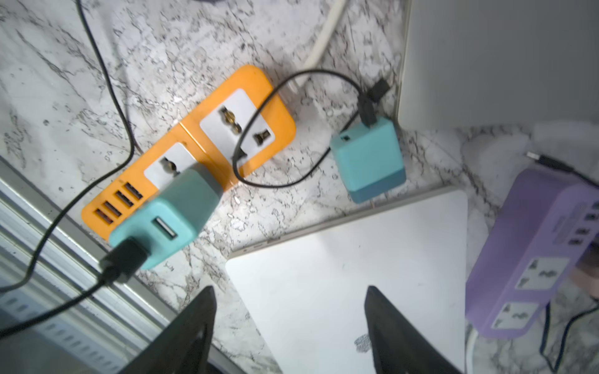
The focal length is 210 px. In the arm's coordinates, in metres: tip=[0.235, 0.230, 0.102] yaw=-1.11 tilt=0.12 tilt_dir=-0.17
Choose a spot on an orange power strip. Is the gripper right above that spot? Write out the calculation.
Orange power strip: at (194, 146)
Where the gripper would land: (286, 203)
Error right in the image ≈ -0.057 m
Error up in the image ≈ 0.053 m
Image right, in the arm's axes = (cos(yaw), sin(yaw)) = (cos(-1.11), sin(-1.11)) = (0.445, -0.896)
Image up, in the arm's axes = (-sin(yaw), cos(yaw)) = (0.896, 0.445)
Move = error right * image right + error up * image up = -0.057 * (0.445, -0.896) + 0.053 * (0.896, 0.445) = (0.022, 0.075) m
Target = tip + move = (0.235, 0.230) + (0.022, 0.075) = (0.257, 0.305) m
Length of the move = sqrt(0.022^2 + 0.075^2) = 0.078 m
Lined up (within 0.02 m)? 0.078 >= 0.02, so no
